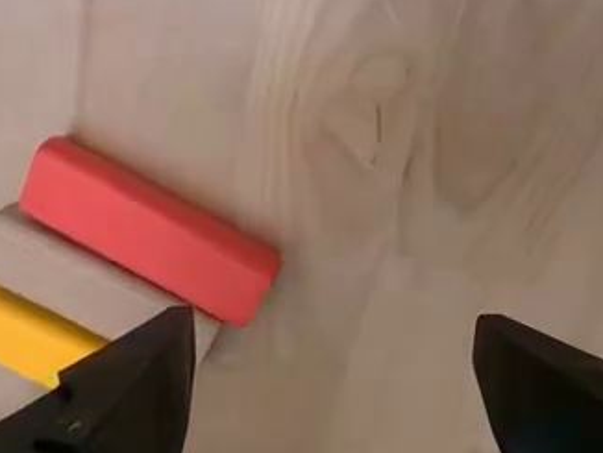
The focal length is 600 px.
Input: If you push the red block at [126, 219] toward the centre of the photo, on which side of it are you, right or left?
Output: Left
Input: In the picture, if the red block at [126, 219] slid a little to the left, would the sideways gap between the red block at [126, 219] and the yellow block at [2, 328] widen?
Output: No
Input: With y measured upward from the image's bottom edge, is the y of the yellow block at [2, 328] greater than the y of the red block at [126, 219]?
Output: No
